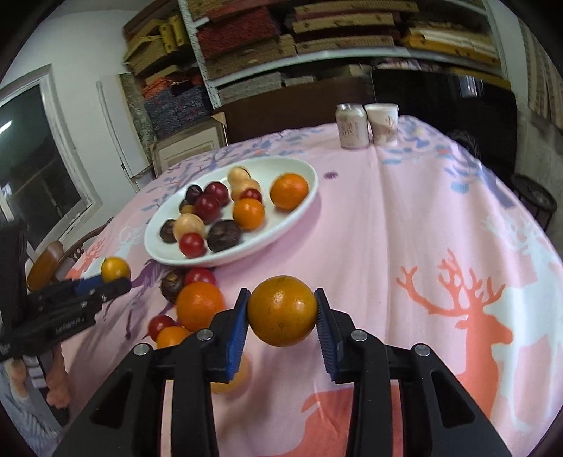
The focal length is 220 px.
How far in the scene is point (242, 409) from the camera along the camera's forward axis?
0.11 meters

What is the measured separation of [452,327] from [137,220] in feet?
1.80

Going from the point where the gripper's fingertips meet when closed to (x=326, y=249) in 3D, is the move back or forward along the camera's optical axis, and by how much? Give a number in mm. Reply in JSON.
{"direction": "forward", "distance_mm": 84}

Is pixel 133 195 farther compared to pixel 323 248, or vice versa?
pixel 133 195

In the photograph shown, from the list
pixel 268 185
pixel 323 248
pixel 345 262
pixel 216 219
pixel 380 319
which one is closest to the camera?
pixel 380 319

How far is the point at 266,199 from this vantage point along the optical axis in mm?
306

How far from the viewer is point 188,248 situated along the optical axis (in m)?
0.23

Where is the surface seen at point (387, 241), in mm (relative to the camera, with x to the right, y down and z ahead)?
(102, 1, 193)

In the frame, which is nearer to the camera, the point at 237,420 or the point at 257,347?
the point at 237,420

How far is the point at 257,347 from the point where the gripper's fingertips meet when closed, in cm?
5.5

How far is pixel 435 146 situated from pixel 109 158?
1.64 m

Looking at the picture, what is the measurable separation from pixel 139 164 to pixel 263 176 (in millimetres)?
1428

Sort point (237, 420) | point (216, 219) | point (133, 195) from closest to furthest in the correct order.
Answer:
point (237, 420), point (216, 219), point (133, 195)

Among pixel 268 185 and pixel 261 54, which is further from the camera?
pixel 261 54

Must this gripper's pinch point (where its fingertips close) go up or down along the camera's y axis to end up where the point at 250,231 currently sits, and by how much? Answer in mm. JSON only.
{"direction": "up", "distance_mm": 46}

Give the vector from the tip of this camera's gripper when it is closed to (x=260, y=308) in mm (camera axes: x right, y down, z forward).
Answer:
(-12, -5, -32)

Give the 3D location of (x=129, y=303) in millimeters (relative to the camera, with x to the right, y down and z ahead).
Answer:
(-198, 82, 220)

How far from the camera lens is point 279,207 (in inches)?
10.98

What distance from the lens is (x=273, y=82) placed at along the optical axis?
3.257ft

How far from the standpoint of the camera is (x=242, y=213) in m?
0.24

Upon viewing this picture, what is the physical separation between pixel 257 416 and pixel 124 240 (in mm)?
402

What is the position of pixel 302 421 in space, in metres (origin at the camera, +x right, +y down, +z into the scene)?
(0.012, 0.111, 0.098)

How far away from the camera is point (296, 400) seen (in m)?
0.11

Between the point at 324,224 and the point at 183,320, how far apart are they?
17.7cm

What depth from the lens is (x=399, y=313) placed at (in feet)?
0.45

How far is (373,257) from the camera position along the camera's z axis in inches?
7.27

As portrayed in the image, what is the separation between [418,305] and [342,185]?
0.21 meters
